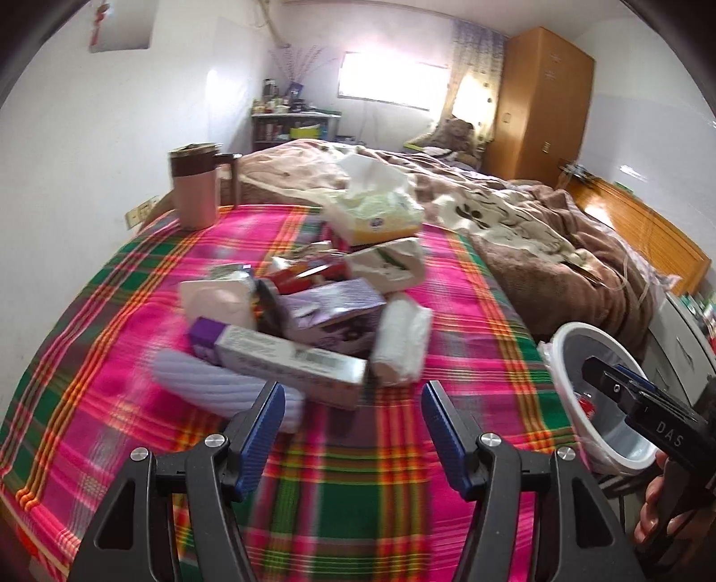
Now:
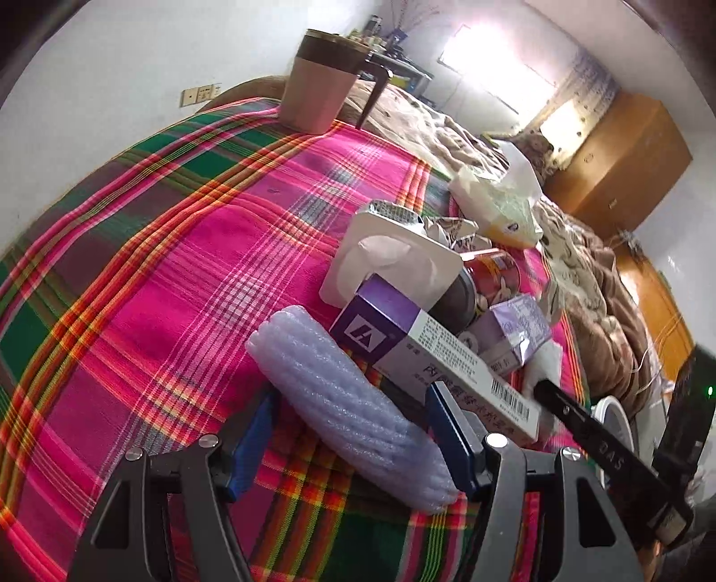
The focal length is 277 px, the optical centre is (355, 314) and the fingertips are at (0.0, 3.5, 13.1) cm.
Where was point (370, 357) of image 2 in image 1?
[216, 365]
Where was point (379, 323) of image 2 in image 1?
[204, 342]
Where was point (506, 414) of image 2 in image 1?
[310, 371]
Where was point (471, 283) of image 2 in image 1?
[275, 290]
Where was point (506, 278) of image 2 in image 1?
[324, 273]
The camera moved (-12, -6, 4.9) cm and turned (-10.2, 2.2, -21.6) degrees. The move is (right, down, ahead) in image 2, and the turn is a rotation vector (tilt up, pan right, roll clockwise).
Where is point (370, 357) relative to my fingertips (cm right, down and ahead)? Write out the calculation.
In image 1: (216, 365)
Lens distortion: too large to triangulate
Depth ≈ 13.8 cm
Right of the camera = (x - centre x) · depth / focal length = (370 - 355) · 13.8 / 277 = 0.7 cm
Down from the camera = (y - centre y) · depth / focal length = (357 - 314) · 13.8 / 277 = 2.1 cm
From the fingertips = (right, down, depth) - fingertips = (0.7, 2.1, 13.8) - (0.0, 3.5, 13.1) = (0.7, -1.4, 0.7) cm
Between the fingers? maybe
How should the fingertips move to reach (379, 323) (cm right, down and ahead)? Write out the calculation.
In image 1: (204, 342)
Lens distortion: too large to triangulate
Depth ≈ 12.4 cm
Right of the camera = (x - centre x) · depth / focal length = (379 - 355) · 12.4 / 277 = 1.1 cm
Down from the camera = (y - centre y) · depth / focal length = (323 - 314) · 12.4 / 277 = 0.4 cm
From the fingertips = (right, down, depth) - fingertips = (1.1, 0.4, 12.4) - (0.0, 3.5, 13.1) = (1.1, -3.1, -0.7) cm
Between the fingers? no
